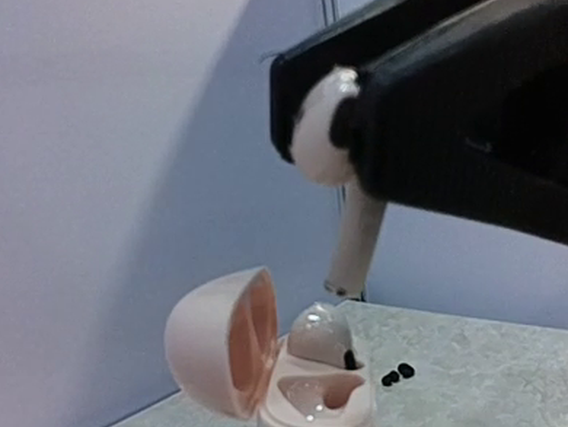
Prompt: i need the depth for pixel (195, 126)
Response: approximately 77.3cm

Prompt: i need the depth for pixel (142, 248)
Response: approximately 70.4cm

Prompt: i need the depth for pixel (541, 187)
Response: approximately 7.1cm

